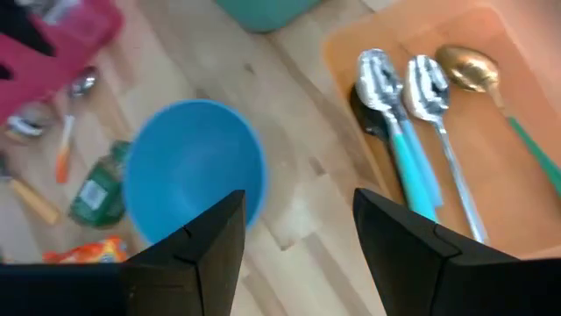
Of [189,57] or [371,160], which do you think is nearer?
[371,160]

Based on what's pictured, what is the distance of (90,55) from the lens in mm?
400

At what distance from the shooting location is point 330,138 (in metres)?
0.31

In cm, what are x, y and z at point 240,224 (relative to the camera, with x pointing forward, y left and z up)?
(9.2, 1.2, -2.2)

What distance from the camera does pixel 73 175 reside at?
391 millimetres

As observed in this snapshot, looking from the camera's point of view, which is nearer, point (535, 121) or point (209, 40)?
point (535, 121)

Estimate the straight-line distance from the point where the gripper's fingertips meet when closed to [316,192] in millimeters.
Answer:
200

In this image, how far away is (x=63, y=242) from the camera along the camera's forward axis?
1.258 ft

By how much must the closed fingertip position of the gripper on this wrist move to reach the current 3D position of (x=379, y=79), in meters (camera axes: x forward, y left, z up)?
(0.158, -0.084, 0.090)

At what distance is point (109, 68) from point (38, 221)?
0.781 feet

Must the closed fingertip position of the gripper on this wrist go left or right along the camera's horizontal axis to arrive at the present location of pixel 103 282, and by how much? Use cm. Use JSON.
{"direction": "left", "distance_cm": 3.2}

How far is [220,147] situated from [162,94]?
0.12 m

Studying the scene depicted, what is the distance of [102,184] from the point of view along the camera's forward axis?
12.81 inches

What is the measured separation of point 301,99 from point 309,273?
18.7 cm

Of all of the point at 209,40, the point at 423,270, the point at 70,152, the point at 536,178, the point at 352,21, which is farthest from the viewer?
the point at 70,152

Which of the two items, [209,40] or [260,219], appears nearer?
[260,219]

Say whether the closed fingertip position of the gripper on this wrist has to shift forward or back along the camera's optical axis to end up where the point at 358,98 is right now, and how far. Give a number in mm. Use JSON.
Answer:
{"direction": "forward", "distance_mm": 173}

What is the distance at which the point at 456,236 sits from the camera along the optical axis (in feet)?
0.22

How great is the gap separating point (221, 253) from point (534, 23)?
13.69 inches

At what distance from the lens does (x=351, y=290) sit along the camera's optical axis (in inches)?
11.29

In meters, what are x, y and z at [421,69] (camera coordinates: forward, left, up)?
(0.266, -0.133, 0.081)

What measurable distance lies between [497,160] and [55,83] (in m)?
0.55

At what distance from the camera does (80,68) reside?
1.334ft

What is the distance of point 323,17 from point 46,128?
41.0 cm

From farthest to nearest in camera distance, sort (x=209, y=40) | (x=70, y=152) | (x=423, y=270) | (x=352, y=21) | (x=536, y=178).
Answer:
(x=70, y=152)
(x=209, y=40)
(x=352, y=21)
(x=536, y=178)
(x=423, y=270)

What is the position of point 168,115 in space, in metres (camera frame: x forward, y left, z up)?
(0.286, 0.110, 0.041)

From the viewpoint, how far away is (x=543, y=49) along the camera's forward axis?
0.855ft
